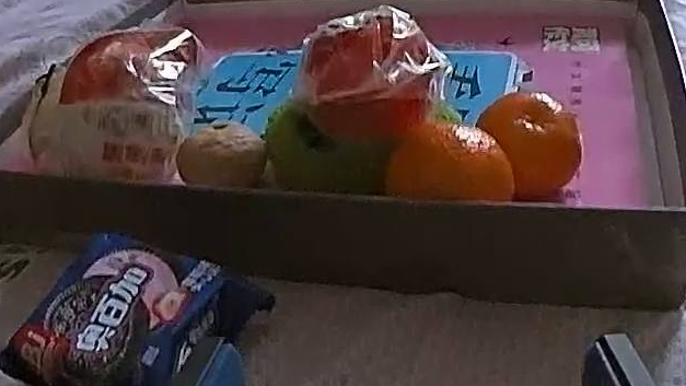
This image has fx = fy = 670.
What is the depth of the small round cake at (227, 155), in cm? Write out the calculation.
Actual size ≈ 3.3 cm
Opposite edges: (177, 155), (265, 155)
Apparent size = 265 - 177 = 88 px
Distance = focal length × actual size / apparent size = 670 × 3.3 / 88 = 25.1 cm
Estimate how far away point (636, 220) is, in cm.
18.3
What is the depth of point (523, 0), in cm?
38.1
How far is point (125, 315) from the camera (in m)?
0.175
